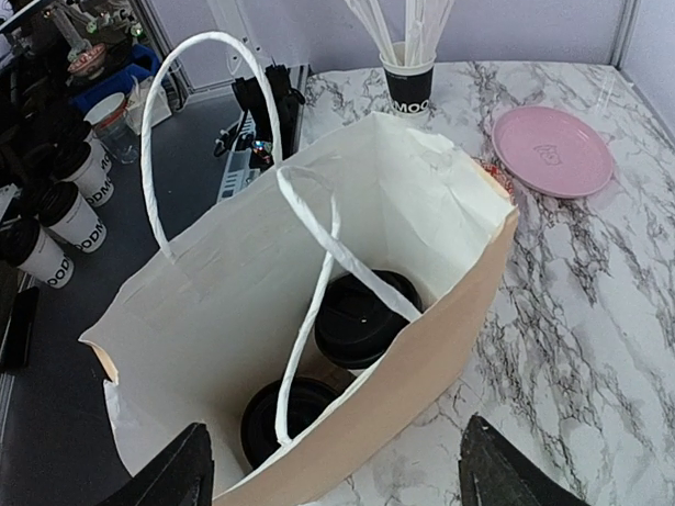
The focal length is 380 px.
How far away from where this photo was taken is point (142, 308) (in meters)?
0.192

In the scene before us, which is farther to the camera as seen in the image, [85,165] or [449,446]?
[85,165]

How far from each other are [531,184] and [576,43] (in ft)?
1.620

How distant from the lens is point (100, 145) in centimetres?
65.3

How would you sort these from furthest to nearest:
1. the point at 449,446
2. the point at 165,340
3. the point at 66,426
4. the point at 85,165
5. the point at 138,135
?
the point at 138,135 → the point at 85,165 → the point at 66,426 → the point at 449,446 → the point at 165,340

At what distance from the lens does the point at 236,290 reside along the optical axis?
0.791 ft

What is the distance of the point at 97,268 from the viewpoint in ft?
1.817

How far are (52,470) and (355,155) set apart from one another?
583mm

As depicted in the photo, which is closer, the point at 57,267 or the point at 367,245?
the point at 367,245

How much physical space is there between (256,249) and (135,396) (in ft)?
0.379

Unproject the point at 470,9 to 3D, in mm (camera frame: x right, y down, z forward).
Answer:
(271, -493, 627)

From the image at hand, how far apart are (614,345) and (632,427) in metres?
0.101

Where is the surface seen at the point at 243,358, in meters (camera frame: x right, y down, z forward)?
(-0.073, 0.081, 0.280)

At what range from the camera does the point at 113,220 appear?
60.9 cm

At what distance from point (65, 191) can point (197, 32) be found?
0.430 m

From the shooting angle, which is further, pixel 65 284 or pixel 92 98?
pixel 92 98

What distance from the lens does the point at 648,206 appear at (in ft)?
1.441

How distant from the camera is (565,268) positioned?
419mm

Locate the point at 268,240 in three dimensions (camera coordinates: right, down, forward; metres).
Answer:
(-0.044, -0.008, 0.239)

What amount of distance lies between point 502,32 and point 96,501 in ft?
3.543

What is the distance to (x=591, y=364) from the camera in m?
0.351

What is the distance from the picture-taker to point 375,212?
28.7 cm

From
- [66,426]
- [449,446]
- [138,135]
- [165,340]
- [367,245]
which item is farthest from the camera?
[138,135]
